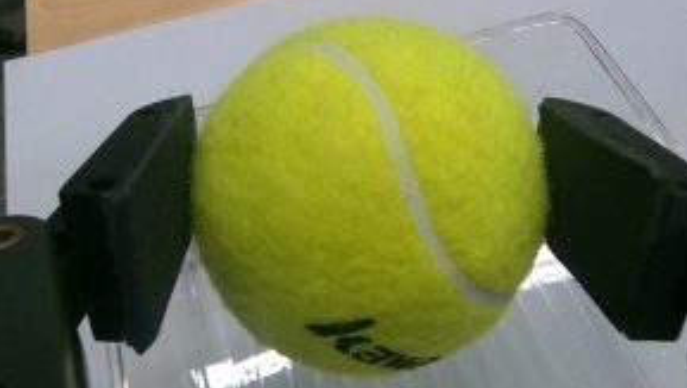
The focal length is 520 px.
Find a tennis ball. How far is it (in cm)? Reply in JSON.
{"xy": [369, 182], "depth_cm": 6.5}
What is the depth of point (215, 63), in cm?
26.5
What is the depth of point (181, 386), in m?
0.178
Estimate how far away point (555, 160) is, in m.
0.097
